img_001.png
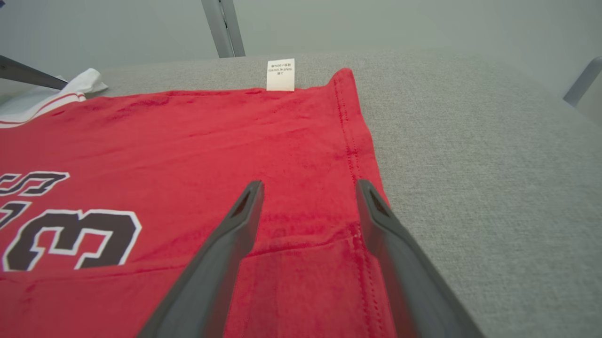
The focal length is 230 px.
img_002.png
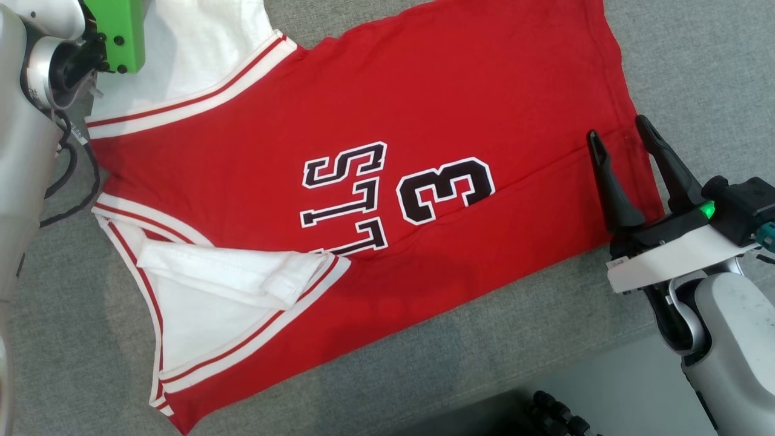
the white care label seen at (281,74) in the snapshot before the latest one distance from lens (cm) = 22
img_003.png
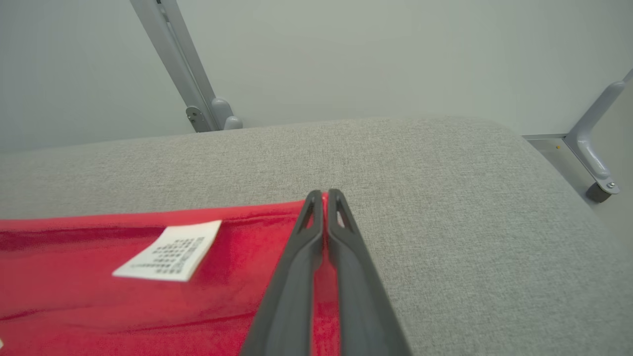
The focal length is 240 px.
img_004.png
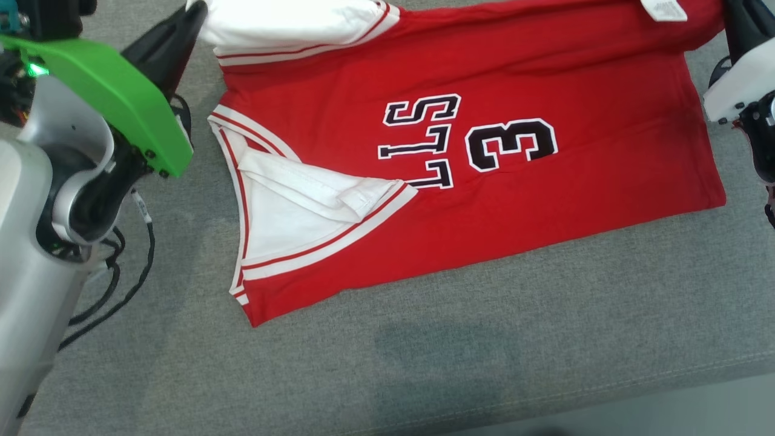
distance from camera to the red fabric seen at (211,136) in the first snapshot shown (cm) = 18
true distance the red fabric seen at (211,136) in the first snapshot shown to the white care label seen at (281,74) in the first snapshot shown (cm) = 9
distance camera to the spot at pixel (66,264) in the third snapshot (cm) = 15
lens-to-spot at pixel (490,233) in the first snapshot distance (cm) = 13
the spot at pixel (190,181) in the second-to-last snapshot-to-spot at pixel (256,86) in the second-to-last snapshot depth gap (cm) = 31
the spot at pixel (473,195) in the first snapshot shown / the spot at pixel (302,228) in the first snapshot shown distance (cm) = 11
